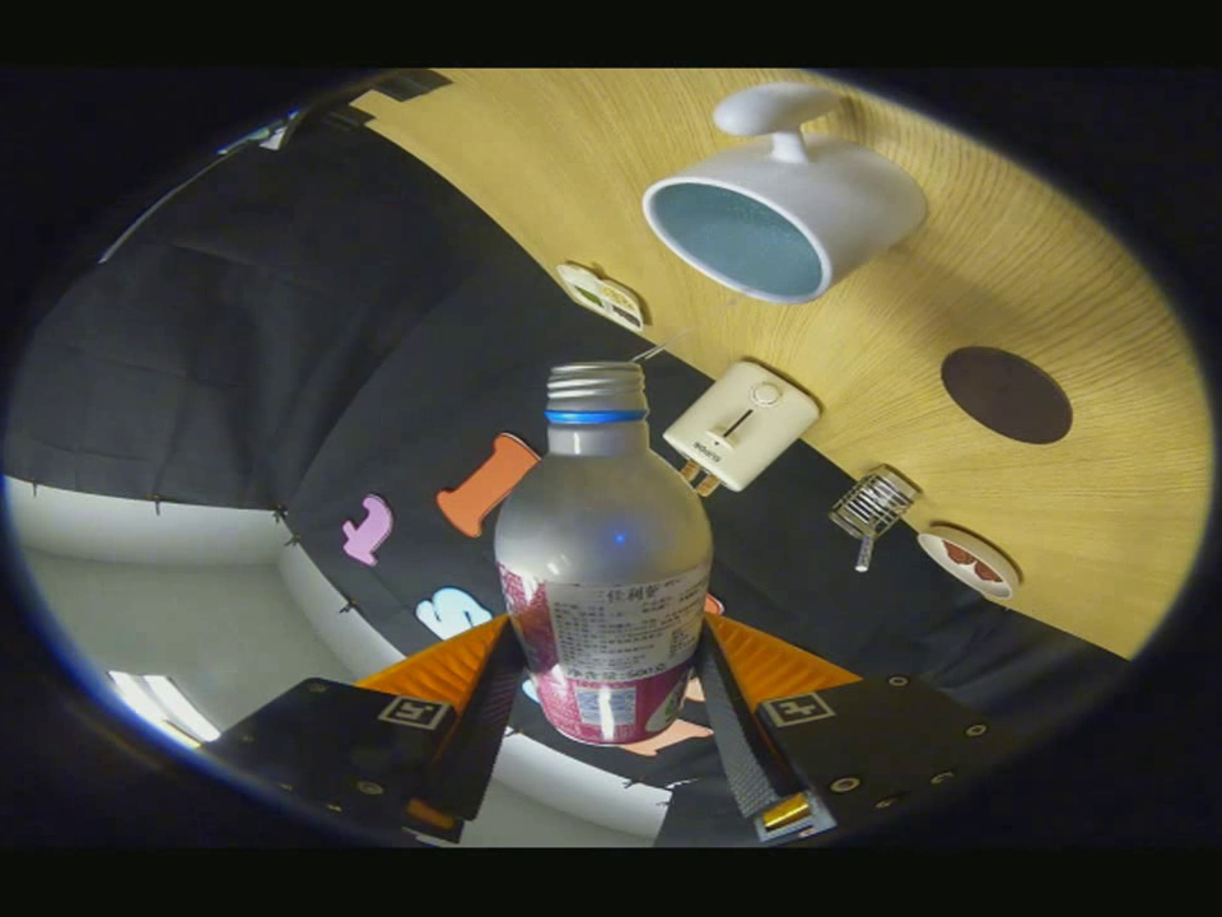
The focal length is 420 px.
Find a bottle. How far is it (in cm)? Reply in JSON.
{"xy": [603, 543], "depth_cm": 9.3}
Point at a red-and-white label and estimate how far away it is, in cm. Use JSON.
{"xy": [610, 634], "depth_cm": 9.8}
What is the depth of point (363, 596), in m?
0.901
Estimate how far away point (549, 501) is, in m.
0.100
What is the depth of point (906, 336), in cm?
18.7
